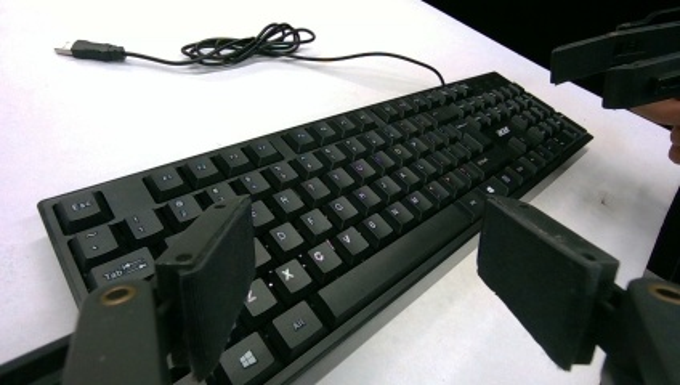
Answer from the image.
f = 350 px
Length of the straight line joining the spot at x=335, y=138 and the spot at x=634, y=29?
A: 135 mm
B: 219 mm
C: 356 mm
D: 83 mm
B
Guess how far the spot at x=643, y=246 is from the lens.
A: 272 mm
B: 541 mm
A
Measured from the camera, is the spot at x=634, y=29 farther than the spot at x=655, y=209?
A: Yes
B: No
B
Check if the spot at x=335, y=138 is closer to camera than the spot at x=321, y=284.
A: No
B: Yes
A
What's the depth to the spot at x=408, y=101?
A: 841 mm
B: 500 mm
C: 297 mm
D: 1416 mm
C
